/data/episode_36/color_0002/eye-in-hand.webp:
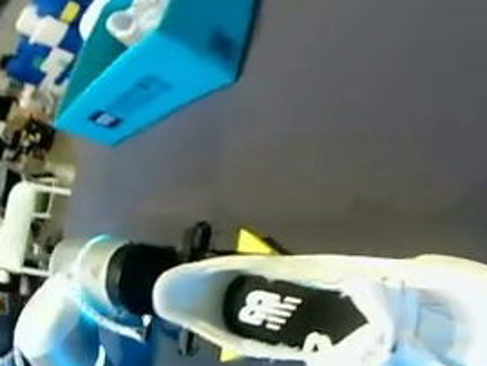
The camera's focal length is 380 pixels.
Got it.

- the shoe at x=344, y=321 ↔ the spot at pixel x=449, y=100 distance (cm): 20.9
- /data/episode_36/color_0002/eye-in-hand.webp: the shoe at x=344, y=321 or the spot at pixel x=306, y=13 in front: shoe at x=344, y=321
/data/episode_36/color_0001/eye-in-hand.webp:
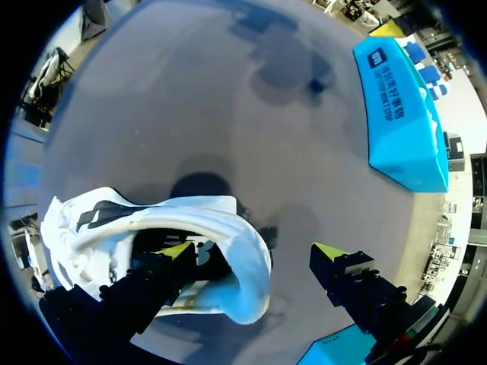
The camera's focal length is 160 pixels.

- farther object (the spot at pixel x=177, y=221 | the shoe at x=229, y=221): shoe at x=229, y=221
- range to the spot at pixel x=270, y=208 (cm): 18.9
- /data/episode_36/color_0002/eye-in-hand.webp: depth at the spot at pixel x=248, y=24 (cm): 54.2
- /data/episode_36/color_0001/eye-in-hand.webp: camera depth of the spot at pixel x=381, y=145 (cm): 21.1
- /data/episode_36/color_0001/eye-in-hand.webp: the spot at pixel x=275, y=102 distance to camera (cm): 19.3
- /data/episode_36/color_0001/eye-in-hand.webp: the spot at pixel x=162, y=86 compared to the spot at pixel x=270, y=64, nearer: spot at pixel x=162, y=86
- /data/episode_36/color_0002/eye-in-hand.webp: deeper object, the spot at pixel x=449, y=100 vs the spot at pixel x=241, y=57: spot at pixel x=241, y=57
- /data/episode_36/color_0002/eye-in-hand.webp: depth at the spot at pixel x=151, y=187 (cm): 59.0
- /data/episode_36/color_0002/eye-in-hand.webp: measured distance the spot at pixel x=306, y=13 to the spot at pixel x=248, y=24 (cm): 10.6
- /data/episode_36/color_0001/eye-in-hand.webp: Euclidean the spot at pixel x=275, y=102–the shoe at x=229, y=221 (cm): 16.7
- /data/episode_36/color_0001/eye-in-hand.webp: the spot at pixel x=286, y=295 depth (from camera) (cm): 19.6
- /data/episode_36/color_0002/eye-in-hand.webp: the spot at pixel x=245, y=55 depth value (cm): 52.4
